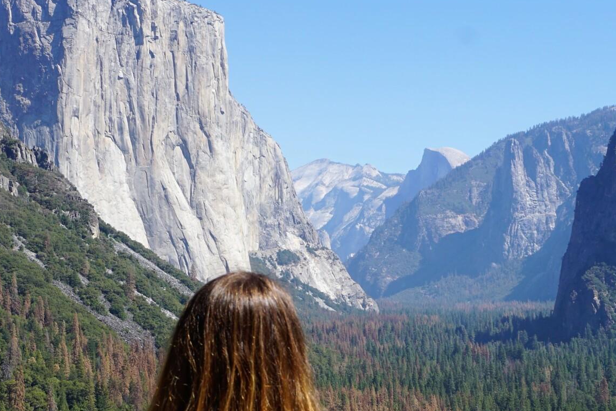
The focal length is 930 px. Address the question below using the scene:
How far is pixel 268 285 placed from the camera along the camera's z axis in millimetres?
3367

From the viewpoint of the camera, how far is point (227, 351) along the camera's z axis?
10.5ft

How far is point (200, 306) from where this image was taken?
3.28m

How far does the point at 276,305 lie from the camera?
3.28 m

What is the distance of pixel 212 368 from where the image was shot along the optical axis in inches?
126

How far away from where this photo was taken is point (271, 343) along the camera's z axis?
3.21 metres

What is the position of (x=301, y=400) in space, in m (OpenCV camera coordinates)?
(-0.02, 0.69, 3.25)

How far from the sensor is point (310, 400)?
3282mm

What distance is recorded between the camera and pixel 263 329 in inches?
127

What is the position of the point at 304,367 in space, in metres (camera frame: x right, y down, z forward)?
(-0.01, 0.59, 3.30)

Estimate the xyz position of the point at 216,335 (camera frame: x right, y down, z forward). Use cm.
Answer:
(-32, 46, 321)

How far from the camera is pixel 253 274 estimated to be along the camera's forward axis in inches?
135
